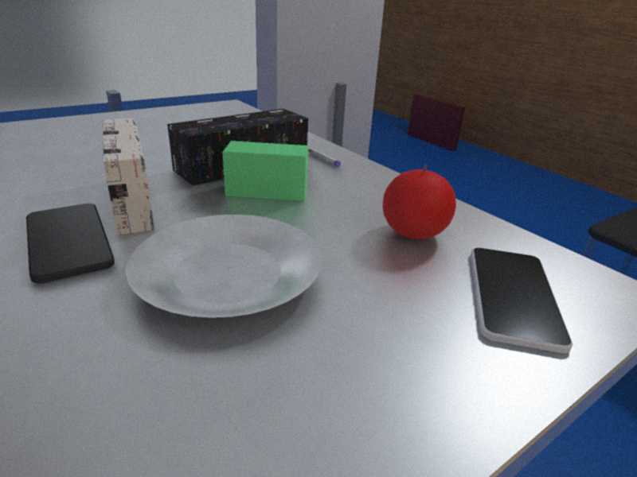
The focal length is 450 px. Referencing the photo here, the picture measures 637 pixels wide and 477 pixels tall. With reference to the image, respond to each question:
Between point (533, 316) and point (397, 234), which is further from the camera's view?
point (397, 234)

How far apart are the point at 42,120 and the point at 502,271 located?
874 millimetres

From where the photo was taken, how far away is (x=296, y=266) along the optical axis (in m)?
0.441

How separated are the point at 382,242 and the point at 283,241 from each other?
0.377 feet

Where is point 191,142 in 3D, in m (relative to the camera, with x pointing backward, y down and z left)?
(-0.600, -0.128, 0.170)

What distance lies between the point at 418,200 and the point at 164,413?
1.038 ft

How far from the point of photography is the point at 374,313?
0.400 metres

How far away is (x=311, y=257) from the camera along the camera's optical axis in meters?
0.444

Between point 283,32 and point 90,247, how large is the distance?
1.240 meters

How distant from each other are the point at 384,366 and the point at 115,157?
344 mm

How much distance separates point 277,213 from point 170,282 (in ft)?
0.611

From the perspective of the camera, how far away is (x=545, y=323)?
0.387 metres

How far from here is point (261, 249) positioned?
0.480m

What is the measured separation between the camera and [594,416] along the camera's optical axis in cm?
136.0

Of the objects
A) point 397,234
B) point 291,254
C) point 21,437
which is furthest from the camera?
point 397,234

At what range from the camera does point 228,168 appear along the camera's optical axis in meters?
0.583

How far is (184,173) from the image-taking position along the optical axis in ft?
2.099

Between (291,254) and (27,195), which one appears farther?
(27,195)

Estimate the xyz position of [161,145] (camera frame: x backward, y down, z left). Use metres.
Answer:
(-0.776, -0.162, 0.272)

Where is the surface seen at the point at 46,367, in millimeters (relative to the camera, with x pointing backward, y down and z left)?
(-328, 94, 199)

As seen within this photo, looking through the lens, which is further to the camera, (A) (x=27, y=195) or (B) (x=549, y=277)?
(A) (x=27, y=195)

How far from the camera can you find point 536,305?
1.339 feet

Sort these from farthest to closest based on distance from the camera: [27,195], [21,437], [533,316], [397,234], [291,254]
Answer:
1. [27,195]
2. [397,234]
3. [291,254]
4. [533,316]
5. [21,437]
